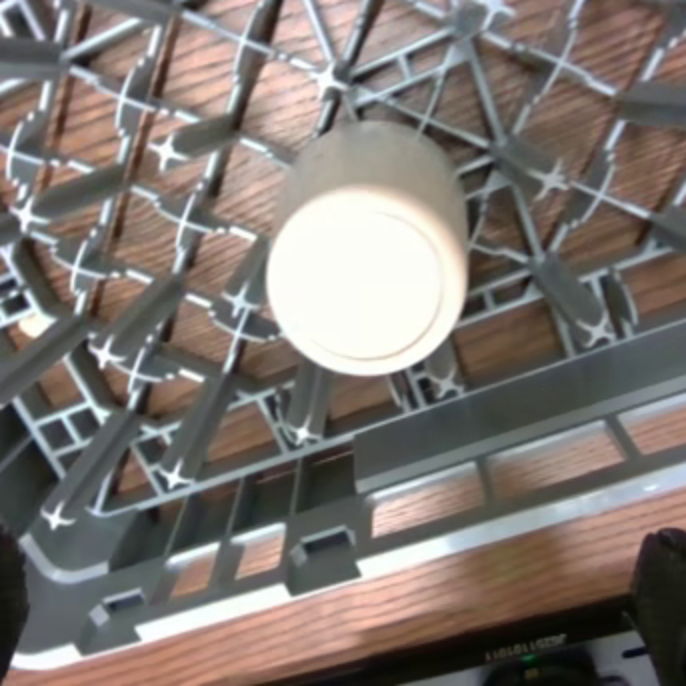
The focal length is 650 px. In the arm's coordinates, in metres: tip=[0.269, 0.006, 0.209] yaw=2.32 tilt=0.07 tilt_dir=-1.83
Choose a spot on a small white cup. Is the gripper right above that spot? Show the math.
Small white cup: at (365, 275)
Spot straight below the gripper: (345, 324)
Error right in the image: about 0.005 m
Error up in the image: about 0.016 m
Image right, in the arm's axes = (cos(yaw), sin(yaw)) = (cos(2.32), sin(2.32)) = (-0.681, 0.732)
Image up, in the arm's axes = (-sin(yaw), cos(yaw)) = (-0.732, -0.681)
Move = error right * image right + error up * image up = 0.005 * (-0.681, 0.732) + 0.016 * (-0.732, -0.681) = (-0.015, -0.007) m
New position = tip + move = (0.269, 0.006) + (-0.015, -0.007) = (0.254, -0.001) m
Length of the move = sqrt((-0.015)^2 + (-0.007)^2) = 0.017 m
Lined up (within 0.02 m)? 0.017 < 0.02, so yes
